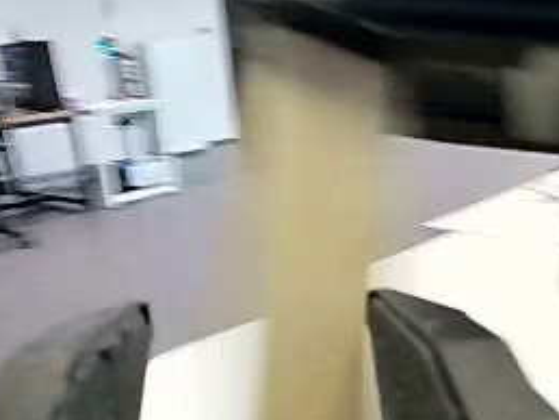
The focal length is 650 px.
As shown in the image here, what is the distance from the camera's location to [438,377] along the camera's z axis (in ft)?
0.23

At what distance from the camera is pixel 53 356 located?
69mm

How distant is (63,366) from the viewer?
0.07m

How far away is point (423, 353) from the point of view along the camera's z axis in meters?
0.07

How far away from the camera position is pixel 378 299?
92 millimetres
